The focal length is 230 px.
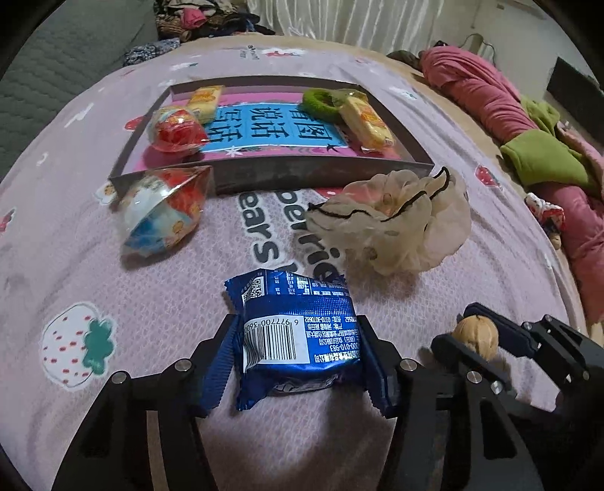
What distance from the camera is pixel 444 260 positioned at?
0.16m

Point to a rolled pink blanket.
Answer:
(483,94)

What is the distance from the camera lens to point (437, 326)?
128mm

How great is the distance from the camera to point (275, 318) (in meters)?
0.10

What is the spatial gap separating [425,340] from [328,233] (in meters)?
0.09

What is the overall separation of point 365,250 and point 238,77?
1.081 feet

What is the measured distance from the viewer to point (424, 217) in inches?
4.45

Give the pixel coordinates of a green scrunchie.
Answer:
(321,100)

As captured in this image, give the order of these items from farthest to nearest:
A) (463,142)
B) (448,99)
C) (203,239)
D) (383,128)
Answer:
1. (448,99)
2. (463,142)
3. (383,128)
4. (203,239)

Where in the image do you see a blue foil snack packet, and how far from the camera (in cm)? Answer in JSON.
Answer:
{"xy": [298, 321], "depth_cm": 9.8}

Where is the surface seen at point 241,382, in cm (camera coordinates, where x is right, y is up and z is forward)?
(-2.4, -5.2, 8.6)

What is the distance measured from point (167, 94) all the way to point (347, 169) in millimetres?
292

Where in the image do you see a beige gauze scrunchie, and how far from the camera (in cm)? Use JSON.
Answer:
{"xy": [396, 227], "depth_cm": 11.3}

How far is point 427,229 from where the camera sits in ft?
0.38

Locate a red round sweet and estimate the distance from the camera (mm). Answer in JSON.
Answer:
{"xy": [176, 132], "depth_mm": 163}

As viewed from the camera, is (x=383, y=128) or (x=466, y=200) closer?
(x=466, y=200)

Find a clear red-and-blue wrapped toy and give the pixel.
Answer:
(166, 212)

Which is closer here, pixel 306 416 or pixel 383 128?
pixel 306 416

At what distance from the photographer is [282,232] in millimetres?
162

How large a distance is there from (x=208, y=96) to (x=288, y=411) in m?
0.32

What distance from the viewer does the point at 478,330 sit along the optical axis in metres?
0.10

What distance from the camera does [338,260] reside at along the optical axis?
15.1 centimetres

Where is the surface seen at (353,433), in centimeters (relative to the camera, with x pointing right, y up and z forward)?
(2.8, -8.8, 9.1)
